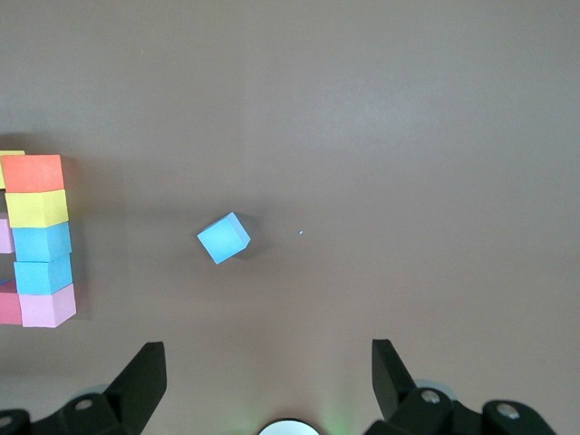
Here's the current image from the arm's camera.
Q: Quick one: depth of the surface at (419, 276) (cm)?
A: Looks like 64.8 cm.
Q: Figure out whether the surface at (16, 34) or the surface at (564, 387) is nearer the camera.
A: The nearer one is the surface at (16, 34).
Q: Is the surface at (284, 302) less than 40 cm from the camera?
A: no
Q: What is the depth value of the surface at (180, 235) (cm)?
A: Estimated at 64.7 cm.
